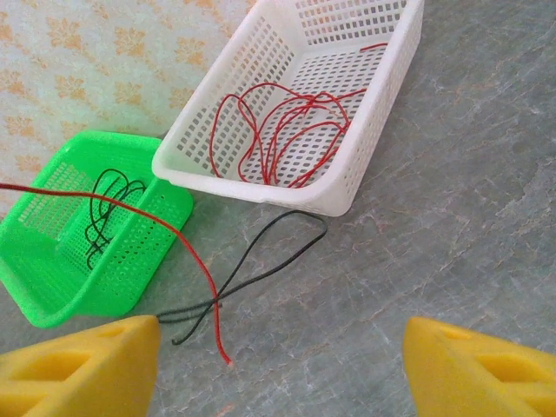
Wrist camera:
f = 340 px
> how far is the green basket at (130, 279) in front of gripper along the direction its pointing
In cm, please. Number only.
27.7
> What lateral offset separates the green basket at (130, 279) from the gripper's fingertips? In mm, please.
192 to the left
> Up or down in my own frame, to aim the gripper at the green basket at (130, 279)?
down
